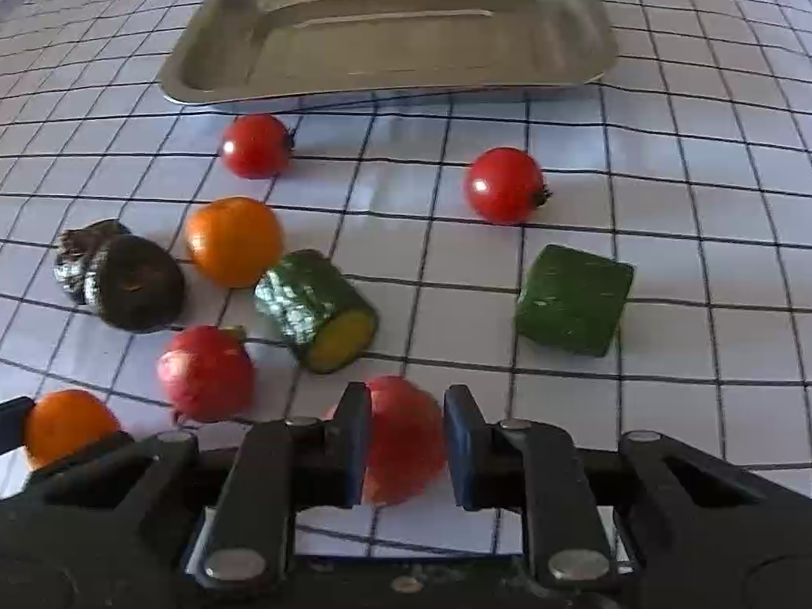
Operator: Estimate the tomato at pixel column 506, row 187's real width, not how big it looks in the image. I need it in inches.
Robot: I'd put it at 1.3 inches.
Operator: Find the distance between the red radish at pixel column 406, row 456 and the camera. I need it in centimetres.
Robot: The depth is 17.0 centimetres.
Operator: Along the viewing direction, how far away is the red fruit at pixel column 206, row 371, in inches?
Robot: 7.6 inches from the camera.
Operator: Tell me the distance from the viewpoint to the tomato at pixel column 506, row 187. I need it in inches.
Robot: That's 9.5 inches.
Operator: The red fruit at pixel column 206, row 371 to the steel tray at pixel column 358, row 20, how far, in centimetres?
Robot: Just about 27.5 centimetres.
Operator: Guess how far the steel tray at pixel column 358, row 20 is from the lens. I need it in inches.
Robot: About 14.8 inches.
